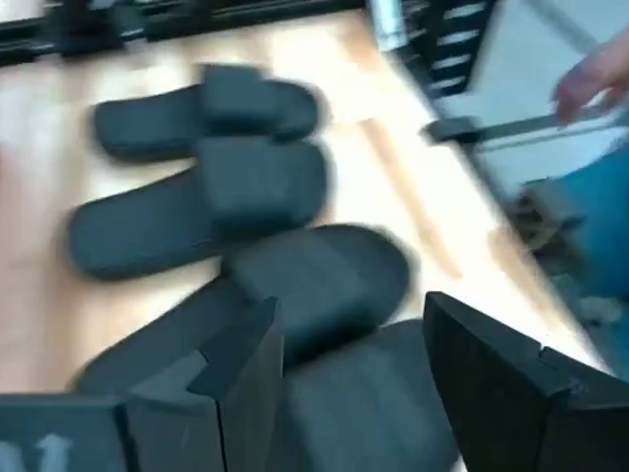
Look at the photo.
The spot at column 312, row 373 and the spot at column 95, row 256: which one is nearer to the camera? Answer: the spot at column 312, row 373
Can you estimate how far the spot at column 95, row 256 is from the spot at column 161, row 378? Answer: about 0.321 m
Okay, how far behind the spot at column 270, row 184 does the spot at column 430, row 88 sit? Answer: about 0.165 m
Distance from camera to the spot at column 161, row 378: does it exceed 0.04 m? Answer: yes
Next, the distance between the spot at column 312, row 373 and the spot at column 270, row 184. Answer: about 0.171 m
